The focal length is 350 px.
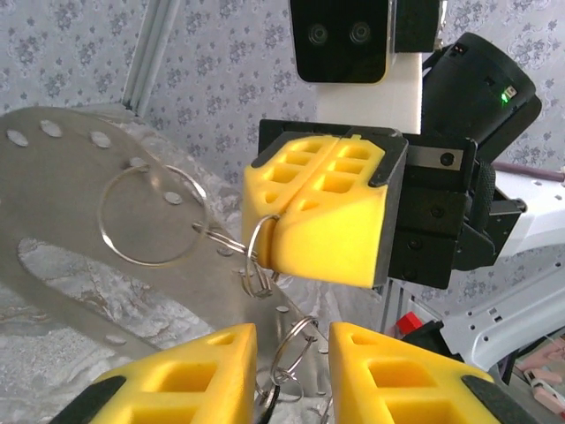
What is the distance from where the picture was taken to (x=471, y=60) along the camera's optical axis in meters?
0.195

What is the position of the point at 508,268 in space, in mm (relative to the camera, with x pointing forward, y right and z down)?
(680, 440, 110)

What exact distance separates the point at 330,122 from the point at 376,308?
571 mm

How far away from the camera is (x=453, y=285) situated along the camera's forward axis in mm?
732

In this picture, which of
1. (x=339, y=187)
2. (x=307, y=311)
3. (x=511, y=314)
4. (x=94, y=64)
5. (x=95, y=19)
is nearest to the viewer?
(x=339, y=187)

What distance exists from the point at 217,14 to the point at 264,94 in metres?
0.188

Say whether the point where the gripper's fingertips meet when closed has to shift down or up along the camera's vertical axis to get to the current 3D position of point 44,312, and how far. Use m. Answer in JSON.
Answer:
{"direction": "down", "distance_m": 0.072}

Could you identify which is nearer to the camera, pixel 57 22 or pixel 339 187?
pixel 339 187

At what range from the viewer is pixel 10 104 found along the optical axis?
1.945 ft

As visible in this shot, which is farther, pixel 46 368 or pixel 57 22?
pixel 57 22

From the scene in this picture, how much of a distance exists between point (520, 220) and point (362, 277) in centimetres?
21.8

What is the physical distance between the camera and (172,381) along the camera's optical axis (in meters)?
0.071

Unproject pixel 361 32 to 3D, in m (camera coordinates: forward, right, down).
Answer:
(0.141, 0.031, -0.074)

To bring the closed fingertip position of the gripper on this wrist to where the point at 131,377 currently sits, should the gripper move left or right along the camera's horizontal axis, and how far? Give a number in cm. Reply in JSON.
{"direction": "left", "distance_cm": 3.0}

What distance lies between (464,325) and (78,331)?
447 mm

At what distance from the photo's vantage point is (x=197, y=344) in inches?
3.03

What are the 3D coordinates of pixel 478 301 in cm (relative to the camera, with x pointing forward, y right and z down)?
(72.3, 40.4, 18.7)

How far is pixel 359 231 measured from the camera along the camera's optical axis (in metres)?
0.103

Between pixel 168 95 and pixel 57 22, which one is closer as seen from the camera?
pixel 57 22

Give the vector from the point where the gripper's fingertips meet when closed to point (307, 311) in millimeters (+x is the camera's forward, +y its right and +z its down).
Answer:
(475, 33, 127)

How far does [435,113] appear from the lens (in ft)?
0.672

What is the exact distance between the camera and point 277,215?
99 millimetres

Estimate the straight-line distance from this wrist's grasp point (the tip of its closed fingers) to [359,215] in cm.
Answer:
4.1

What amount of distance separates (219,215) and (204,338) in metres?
0.578

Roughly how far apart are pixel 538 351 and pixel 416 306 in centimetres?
27.9

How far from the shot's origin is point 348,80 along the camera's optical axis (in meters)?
0.154

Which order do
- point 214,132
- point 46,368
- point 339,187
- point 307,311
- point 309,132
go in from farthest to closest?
point 214,132 → point 307,311 → point 46,368 → point 309,132 → point 339,187
